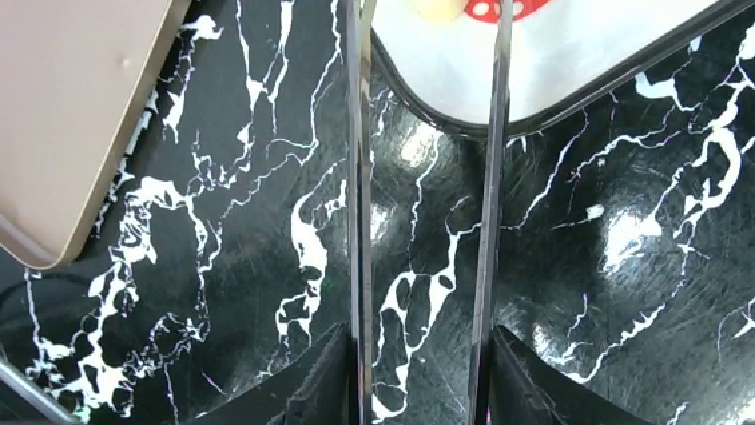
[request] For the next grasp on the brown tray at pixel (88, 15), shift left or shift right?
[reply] It's left for the brown tray at pixel (88, 15).
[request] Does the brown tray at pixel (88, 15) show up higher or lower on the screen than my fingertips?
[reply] In the 2D image, the brown tray at pixel (88, 15) appears higher than the fingertips.
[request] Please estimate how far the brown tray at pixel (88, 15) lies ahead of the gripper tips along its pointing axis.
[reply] About 15.1cm, forward only.
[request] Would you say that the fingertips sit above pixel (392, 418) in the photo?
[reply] Yes.
